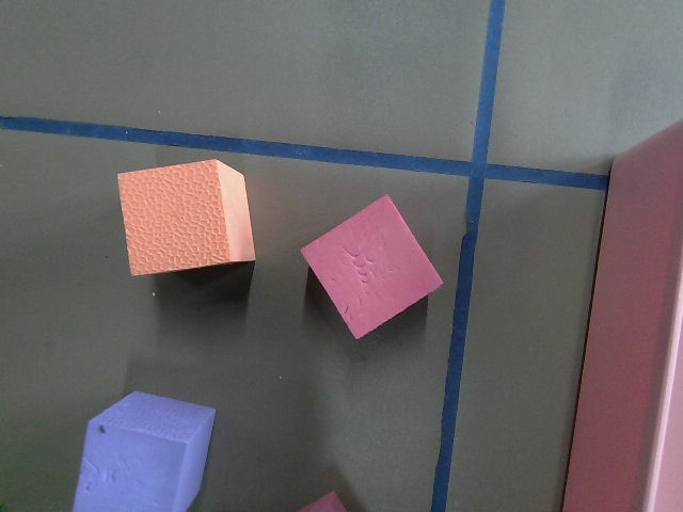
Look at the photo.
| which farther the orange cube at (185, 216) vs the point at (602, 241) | The point at (602, 241). |
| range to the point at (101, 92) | 34.6 centimeters. |
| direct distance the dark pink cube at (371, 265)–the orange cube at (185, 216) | 11.1 centimeters. |
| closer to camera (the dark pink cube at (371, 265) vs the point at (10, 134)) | The dark pink cube at (371, 265). |
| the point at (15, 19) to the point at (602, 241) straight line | 43.7 centimeters. |
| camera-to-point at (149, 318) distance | 34.8 centimeters. |
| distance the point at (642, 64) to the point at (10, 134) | 44.1 centimeters. |
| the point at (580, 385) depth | 33.7 centimeters. |
